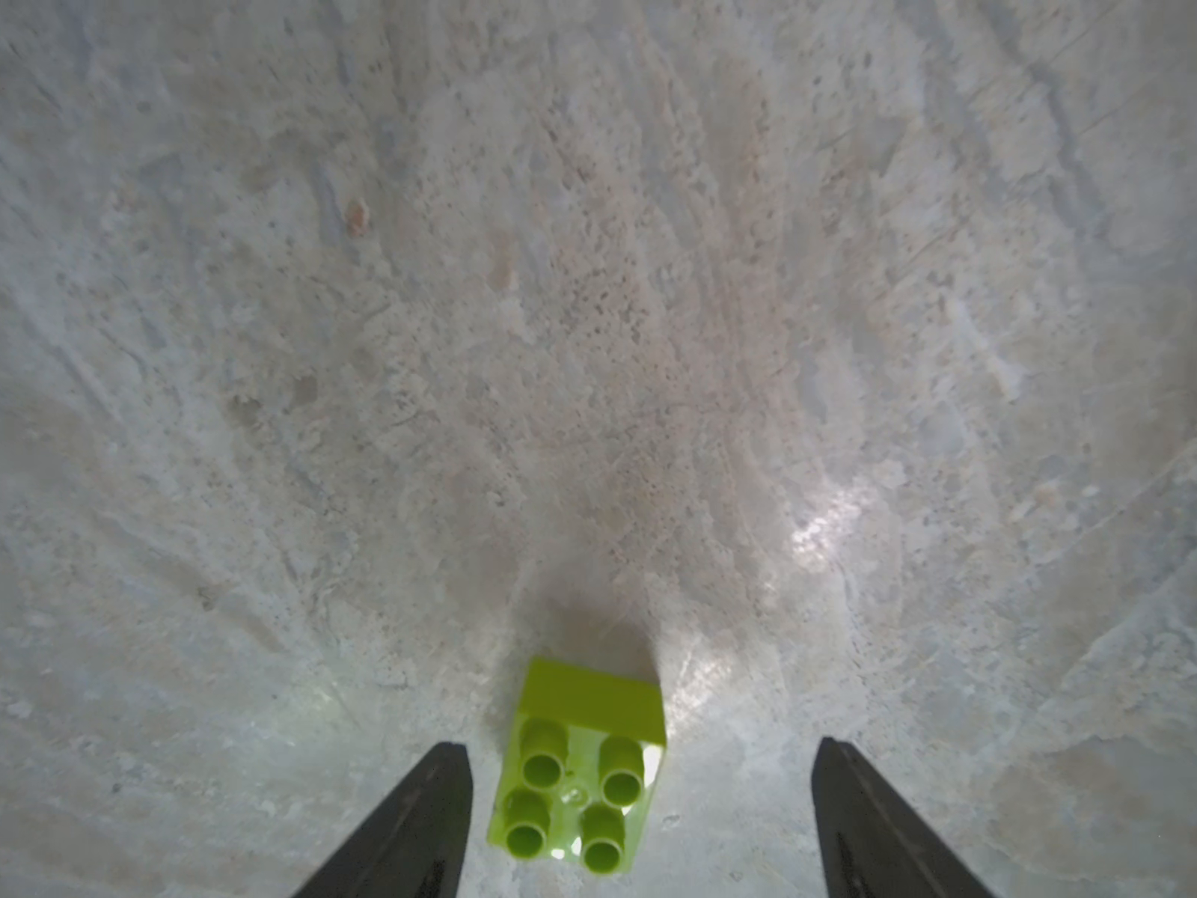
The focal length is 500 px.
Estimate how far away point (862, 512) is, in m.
0.11
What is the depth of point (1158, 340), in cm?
10.7
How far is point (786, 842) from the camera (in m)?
0.13
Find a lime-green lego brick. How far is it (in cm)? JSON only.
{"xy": [588, 727], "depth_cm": 11.0}
